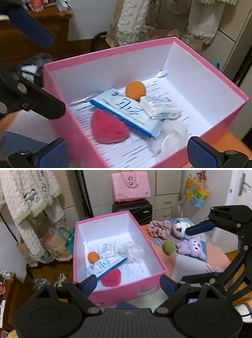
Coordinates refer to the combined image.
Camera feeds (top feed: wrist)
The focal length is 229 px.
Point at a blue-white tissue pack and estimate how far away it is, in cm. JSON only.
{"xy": [127, 111], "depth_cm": 38.9}
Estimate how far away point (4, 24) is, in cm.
92.6
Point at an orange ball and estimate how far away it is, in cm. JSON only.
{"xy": [135, 89], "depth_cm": 43.2}
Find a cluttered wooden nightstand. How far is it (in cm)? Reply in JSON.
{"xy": [58, 26], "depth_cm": 106.8}
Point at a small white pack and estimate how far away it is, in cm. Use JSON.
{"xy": [162, 108], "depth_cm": 39.9}
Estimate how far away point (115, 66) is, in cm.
41.4
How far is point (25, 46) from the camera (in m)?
1.051
